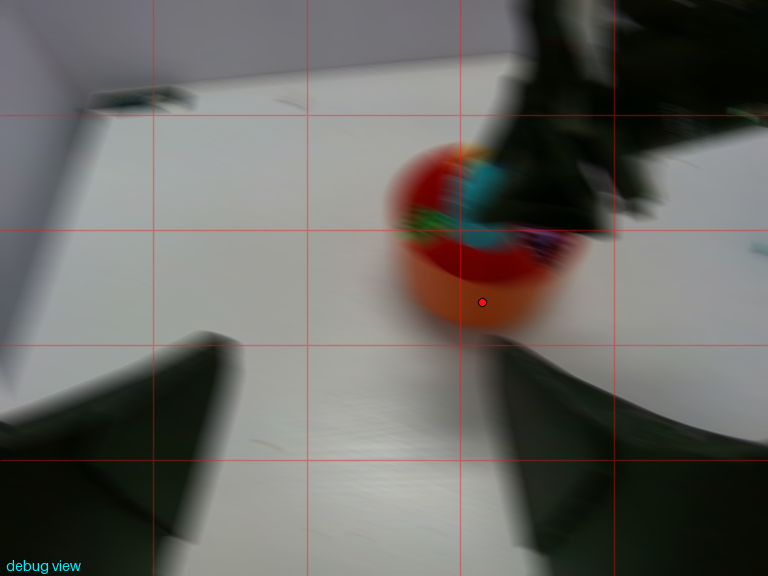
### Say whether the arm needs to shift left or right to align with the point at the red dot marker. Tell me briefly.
Right, I think.

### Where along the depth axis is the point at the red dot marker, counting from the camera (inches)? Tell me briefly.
Close to 14.5 inches.

